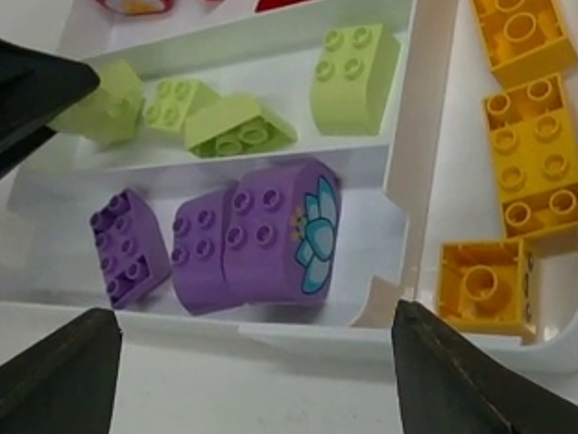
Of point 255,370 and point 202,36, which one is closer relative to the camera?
point 255,370

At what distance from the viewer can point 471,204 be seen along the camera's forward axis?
0.986 ft

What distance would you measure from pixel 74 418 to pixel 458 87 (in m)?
0.25

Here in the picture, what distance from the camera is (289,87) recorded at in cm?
38.4

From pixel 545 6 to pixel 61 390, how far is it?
256mm

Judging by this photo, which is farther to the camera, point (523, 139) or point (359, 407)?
point (359, 407)

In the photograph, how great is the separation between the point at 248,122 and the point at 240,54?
68 mm

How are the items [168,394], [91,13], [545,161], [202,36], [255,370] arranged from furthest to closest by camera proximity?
[91,13] → [202,36] → [168,394] → [255,370] → [545,161]

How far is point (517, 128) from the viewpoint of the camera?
0.28 metres

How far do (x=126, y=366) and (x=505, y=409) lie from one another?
32.3 centimetres

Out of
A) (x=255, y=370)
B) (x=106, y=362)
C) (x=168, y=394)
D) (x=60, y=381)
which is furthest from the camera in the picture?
(x=168, y=394)

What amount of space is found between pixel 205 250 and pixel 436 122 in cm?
12.2

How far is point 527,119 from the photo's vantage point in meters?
0.29

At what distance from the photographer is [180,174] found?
0.38 m

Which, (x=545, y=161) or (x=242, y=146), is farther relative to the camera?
(x=242, y=146)

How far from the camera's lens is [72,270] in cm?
43.7

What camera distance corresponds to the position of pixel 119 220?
1.286 ft

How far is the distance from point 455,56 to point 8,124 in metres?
0.20

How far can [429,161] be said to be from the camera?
1.026 ft

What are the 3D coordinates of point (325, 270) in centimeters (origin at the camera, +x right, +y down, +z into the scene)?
(1.6, 2.4, 32.3)

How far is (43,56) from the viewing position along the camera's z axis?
354 millimetres

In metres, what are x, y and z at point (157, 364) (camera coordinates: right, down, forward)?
(-0.068, 0.076, 0.375)

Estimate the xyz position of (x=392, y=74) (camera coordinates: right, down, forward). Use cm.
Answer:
(4.8, -6.6, 34.2)
